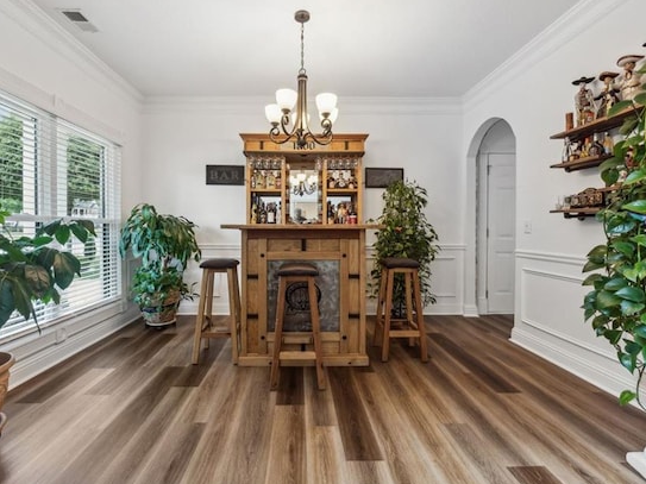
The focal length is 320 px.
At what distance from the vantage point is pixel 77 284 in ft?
9.07

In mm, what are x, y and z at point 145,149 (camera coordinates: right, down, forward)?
(-2239, -1168, 3862)

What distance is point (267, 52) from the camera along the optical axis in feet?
9.29

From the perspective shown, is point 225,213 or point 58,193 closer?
point 58,193

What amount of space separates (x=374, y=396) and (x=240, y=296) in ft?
3.99

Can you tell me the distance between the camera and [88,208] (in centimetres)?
292

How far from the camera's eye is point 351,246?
2528 mm

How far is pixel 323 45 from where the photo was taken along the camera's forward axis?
274cm

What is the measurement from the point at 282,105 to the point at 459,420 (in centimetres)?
232

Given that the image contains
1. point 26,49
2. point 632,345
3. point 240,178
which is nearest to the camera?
point 632,345

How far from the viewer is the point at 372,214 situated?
403cm

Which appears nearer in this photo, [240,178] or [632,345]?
[632,345]

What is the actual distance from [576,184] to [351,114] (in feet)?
7.93

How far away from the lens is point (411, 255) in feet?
11.6

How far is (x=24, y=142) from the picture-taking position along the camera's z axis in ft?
7.26

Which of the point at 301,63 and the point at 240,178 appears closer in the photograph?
the point at 301,63

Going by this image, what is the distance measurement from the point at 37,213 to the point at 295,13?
247 cm

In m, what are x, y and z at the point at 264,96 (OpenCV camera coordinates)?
(-0.73, -1.77, 3.84)

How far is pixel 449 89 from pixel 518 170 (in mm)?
1284

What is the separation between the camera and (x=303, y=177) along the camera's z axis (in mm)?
3877

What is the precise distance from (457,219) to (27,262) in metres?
4.11

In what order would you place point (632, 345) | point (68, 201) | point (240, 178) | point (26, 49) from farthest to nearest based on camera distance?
1. point (240, 178)
2. point (68, 201)
3. point (26, 49)
4. point (632, 345)

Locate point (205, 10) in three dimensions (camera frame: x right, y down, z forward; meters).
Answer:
(-0.86, -1.68, 2.24)
